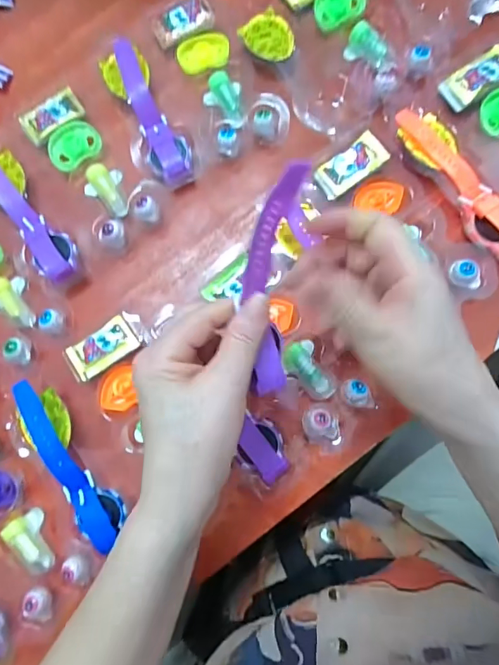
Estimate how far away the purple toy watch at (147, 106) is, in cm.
38.4
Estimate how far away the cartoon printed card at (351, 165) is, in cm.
37.1
